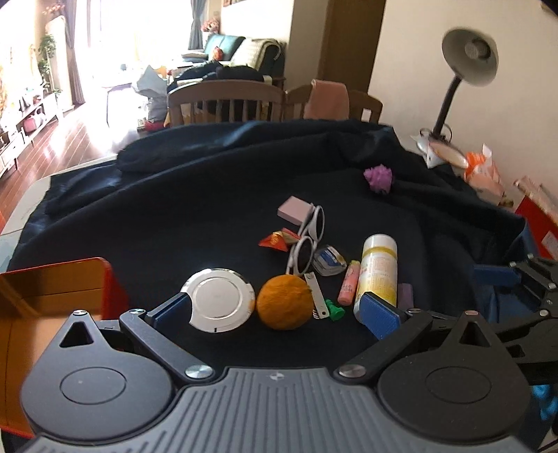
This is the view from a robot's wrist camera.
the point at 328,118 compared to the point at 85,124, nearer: The point at 328,118
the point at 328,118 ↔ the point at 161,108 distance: 1746 mm
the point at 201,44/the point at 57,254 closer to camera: The point at 57,254
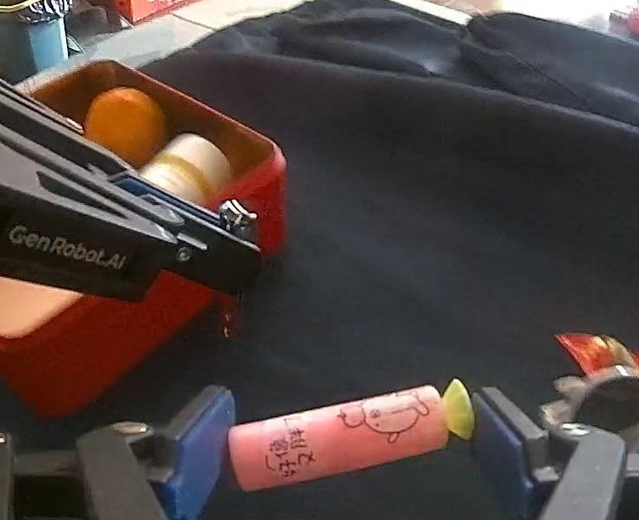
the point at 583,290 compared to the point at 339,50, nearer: The point at 583,290
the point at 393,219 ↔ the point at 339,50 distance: 202 mm
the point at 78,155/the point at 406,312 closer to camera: The point at 78,155
